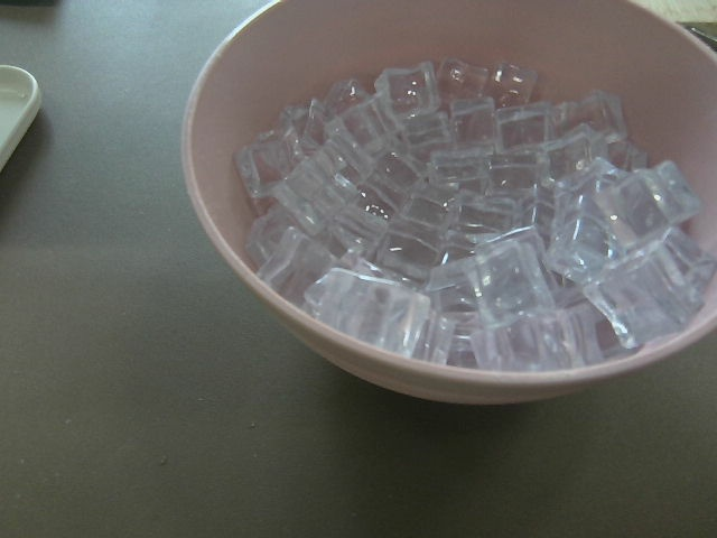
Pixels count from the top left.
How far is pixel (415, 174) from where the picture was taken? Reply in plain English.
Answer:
It's about 9 inches away.
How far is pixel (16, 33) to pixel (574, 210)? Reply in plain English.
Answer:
Best guess: 16 inches.
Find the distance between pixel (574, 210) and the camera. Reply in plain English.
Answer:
Maybe 8 inches.
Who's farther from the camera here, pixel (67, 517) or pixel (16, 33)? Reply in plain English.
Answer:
Pixel (16, 33).
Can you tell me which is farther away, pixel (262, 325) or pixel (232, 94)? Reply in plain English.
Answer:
Probably pixel (262, 325).
